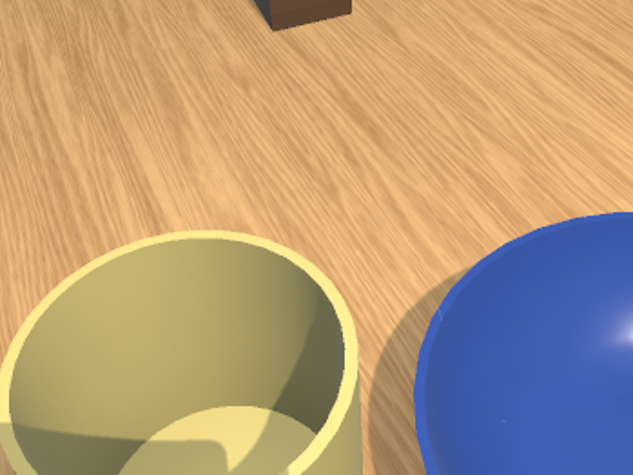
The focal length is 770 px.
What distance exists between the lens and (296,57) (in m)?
0.420

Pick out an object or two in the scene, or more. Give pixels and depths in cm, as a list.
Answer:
- mug (194,426): 25.5 cm

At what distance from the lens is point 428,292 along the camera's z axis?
0.295m

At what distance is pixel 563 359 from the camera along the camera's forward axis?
26.1 centimetres

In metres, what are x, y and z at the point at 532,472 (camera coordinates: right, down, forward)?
(0.065, 0.070, 0.237)

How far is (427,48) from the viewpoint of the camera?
41.8 cm

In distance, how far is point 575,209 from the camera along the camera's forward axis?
1.059 ft

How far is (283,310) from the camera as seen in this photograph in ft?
0.703

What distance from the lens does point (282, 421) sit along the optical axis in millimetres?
255

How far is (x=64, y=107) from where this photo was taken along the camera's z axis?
1.310ft
